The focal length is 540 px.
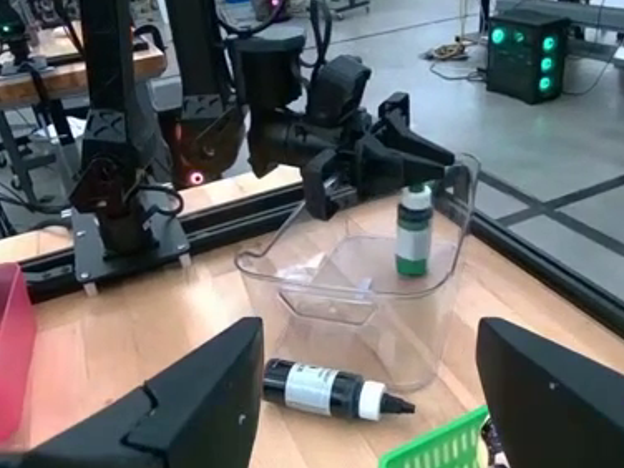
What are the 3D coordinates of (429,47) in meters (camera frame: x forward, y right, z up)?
(4.627, 1.007, 1.600)

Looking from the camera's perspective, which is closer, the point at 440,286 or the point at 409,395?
the point at 440,286

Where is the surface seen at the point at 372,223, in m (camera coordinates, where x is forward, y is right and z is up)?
(0.661, 0.075, 0.013)

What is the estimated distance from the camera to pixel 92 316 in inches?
22.21

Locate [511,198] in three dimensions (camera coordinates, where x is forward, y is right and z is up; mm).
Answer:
(2370, 889, 158)

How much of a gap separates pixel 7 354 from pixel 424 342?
13.60 inches

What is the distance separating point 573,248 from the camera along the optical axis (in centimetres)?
200.0

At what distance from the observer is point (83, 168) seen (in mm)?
559

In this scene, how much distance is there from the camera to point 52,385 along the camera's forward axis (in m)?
0.480

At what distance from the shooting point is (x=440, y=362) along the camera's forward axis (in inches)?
17.38

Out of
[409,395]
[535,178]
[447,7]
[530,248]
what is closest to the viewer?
[409,395]

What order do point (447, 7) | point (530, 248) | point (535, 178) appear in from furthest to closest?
1. point (447, 7)
2. point (535, 178)
3. point (530, 248)

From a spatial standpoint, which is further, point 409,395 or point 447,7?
point 447,7

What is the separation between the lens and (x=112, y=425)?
0.062 metres

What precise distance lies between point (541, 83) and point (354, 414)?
11.132ft

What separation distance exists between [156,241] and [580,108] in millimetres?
3211

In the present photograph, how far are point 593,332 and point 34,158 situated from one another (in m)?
3.012

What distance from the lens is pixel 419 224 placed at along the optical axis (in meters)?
0.517

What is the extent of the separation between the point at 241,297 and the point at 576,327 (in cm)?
32.1

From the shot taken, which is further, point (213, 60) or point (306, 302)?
point (213, 60)

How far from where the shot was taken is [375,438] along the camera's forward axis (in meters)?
0.393

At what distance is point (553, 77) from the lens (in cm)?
331.3

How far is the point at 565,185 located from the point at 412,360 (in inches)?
90.66
